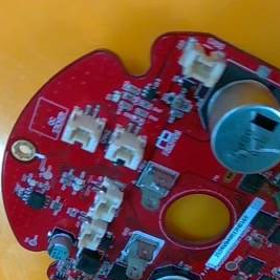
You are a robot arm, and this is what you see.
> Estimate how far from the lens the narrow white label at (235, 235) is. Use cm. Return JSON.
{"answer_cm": 11.4}
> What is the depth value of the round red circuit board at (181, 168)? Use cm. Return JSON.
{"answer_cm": 10.5}
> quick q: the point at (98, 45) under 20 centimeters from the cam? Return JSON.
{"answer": true}
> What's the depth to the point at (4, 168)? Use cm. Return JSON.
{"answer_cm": 10.9}
